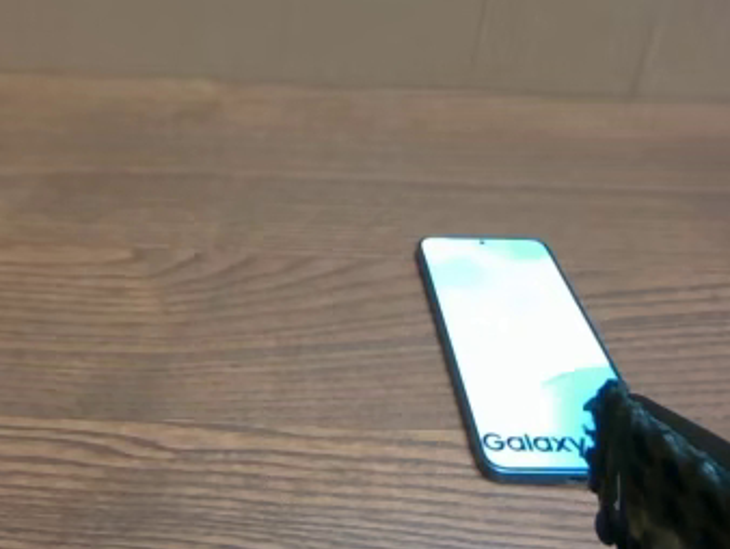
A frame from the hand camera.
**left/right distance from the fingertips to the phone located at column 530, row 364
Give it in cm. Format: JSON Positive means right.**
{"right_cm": 12.3}

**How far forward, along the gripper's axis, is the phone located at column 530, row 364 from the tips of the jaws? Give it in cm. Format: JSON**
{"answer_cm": 18.1}

